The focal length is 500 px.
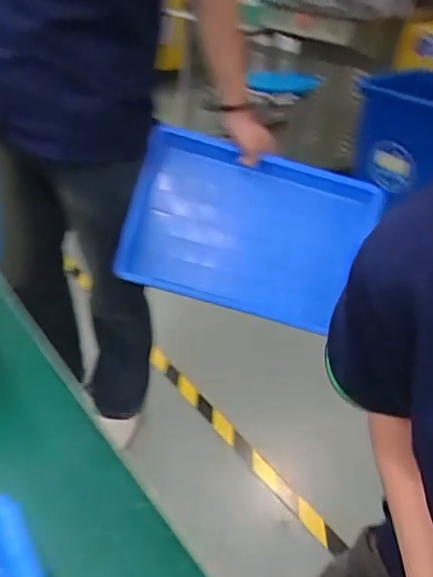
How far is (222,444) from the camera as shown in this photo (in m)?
1.312

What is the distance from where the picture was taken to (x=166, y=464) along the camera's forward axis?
4.083ft

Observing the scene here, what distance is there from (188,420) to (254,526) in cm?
38.5

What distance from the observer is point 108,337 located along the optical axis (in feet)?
3.779

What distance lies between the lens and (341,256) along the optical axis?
0.955 meters

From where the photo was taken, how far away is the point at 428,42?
6.612 feet

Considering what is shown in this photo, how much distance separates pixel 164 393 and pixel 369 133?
110.4 centimetres

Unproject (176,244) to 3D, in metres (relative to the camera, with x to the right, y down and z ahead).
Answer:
(-0.077, -0.085, 0.966)

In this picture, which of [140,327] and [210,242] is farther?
[140,327]

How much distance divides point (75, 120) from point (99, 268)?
297 millimetres

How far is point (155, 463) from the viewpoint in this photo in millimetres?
1241

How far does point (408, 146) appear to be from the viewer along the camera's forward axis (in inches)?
68.45

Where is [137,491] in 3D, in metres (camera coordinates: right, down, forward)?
(-0.063, 0.162, 0.403)

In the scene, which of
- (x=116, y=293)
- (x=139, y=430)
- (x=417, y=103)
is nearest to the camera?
(x=116, y=293)

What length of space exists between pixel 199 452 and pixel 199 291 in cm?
51.6

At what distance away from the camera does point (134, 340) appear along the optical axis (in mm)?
1176

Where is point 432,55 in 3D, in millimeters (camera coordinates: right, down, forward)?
(888, -961, 2053)

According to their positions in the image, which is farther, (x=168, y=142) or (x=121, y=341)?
(x=121, y=341)

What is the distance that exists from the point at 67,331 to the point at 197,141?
645 millimetres

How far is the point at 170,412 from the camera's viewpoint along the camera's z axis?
4.829 feet

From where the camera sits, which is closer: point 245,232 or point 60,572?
point 60,572

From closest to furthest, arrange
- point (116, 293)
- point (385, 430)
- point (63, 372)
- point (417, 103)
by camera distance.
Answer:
point (385, 430) → point (63, 372) → point (116, 293) → point (417, 103)

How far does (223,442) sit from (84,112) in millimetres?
886
